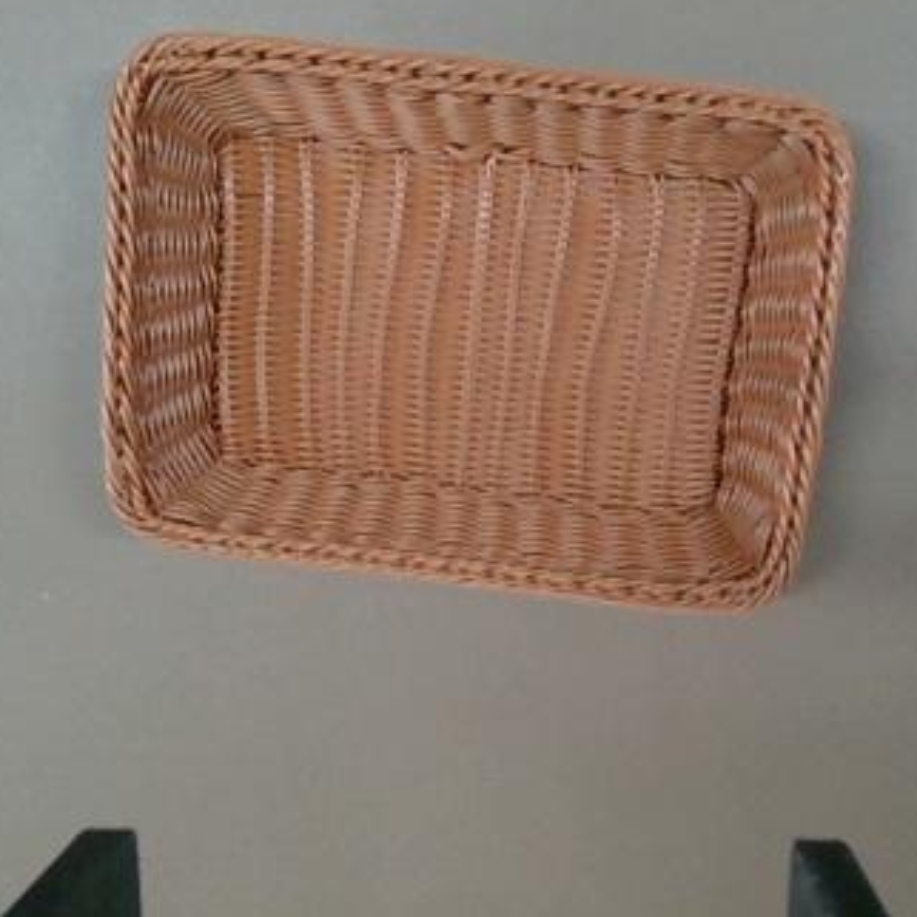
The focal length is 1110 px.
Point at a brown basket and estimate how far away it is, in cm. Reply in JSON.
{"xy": [459, 320], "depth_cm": 58.1}
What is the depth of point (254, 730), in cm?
63.8
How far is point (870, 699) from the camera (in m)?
0.617
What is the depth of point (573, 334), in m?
0.579
